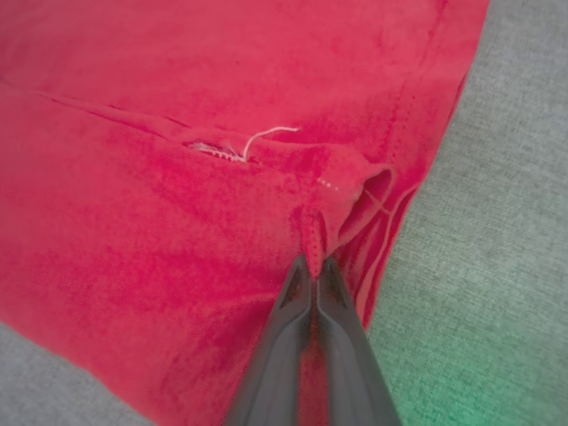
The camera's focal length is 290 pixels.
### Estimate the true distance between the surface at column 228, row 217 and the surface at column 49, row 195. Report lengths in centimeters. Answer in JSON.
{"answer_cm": 7.1}

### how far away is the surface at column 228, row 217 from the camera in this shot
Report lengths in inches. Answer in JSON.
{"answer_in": 4.0}

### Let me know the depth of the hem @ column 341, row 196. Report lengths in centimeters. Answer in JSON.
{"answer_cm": 9.0}

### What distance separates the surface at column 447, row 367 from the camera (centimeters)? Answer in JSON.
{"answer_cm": 8.5}

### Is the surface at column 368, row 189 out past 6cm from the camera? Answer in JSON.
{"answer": true}

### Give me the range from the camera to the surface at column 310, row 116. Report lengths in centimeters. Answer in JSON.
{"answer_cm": 10.4}

